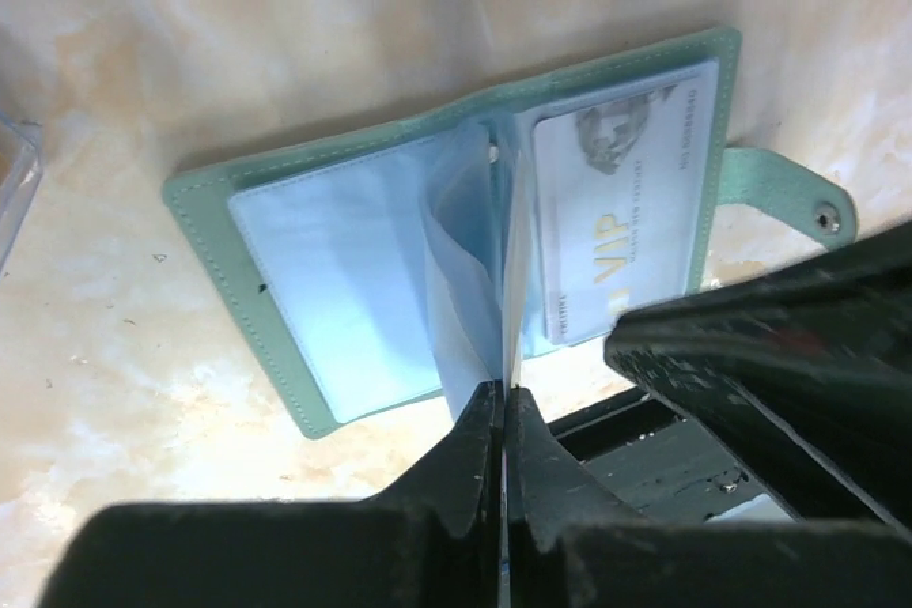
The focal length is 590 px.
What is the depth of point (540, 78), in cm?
15.5
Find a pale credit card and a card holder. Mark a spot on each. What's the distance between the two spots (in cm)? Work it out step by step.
Pale credit card: at (623, 148), depth: about 17.0 cm
Card holder: at (375, 234), depth: about 16.5 cm
Offset across the image: about 7.5 cm
Depth offset = 17.0 - 16.5 = 0.5 cm
Straight-line distance = sqrt(offset across the image^2 + depth offset^2) = sqrt(7.5^2 + 0.5^2) = 7.5 cm
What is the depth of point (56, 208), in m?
0.14
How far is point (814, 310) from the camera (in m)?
0.10
